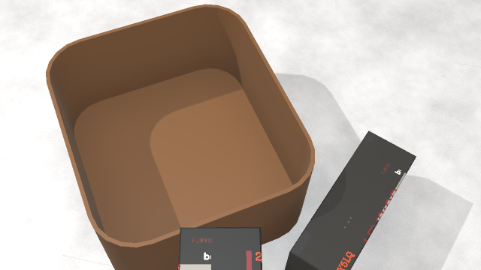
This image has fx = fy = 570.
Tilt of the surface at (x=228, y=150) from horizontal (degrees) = 0°
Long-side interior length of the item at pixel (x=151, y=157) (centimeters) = 17.2 cm
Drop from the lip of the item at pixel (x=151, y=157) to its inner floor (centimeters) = 7.9 cm
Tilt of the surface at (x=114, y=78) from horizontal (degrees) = 90°
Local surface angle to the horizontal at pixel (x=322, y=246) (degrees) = 0°
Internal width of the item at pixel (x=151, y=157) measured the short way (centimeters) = 15.1 cm
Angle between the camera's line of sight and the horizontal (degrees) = 59°
